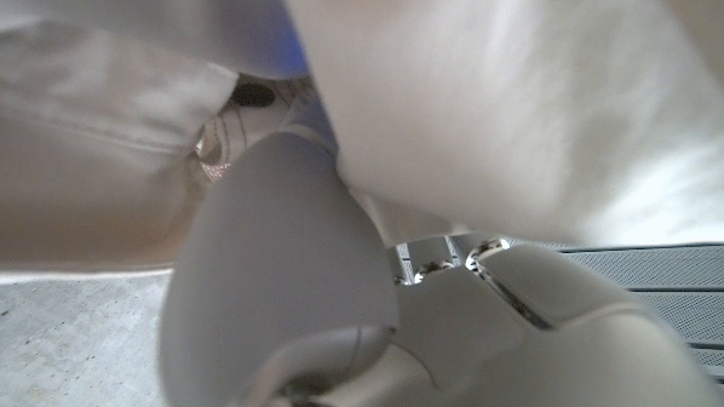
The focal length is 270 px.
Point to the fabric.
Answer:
(478,109)

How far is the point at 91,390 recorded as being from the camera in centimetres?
58.9

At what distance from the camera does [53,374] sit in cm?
54.0

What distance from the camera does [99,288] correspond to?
2.031 feet

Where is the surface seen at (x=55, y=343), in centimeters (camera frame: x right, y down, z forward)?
(-66.4, 27.8, 54.7)

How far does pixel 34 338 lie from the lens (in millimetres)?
523

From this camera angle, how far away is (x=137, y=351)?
0.673 meters

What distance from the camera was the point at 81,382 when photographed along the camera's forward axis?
576 mm

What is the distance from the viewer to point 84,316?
1.936 ft

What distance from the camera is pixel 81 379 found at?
576mm
